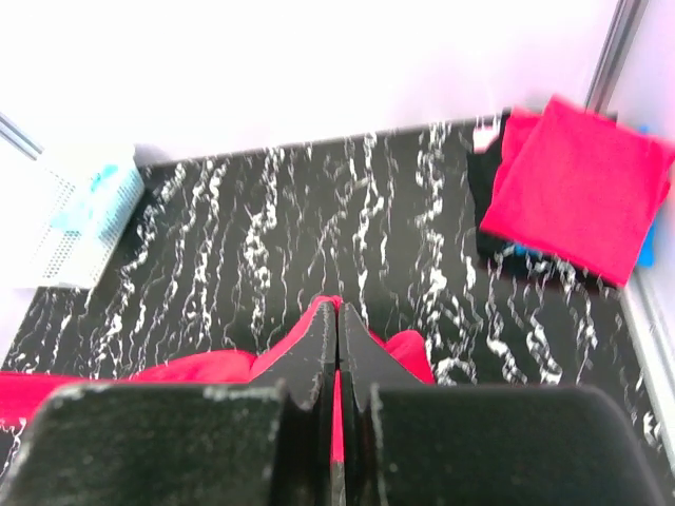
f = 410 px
Question: Check whether the distance from the camera to the spot at pixel (354, 327) is below 20 centimetres. Answer yes or no.
Answer: yes

Question: Is the spot at pixel (333, 220) in excess of 30 centimetres from the lens? Answer yes or no.
Answer: yes

Question: Is the spot at pixel (52, 257) nearer the camera than the spot at pixel (647, 333), or is it the reverse? Answer in a sentence.
Answer: The closer one is the spot at pixel (647, 333).

Question: Tell me how far into the scene the spot at pixel (470, 152) sits, measured from the camera. Tell me briefly.
Answer: Depth: 78.6 centimetres.

Question: How much is the distance from the spot at pixel (52, 257) to the spot at pixel (647, 333)? Answer in a sentence.
Answer: It's about 113.0 centimetres.

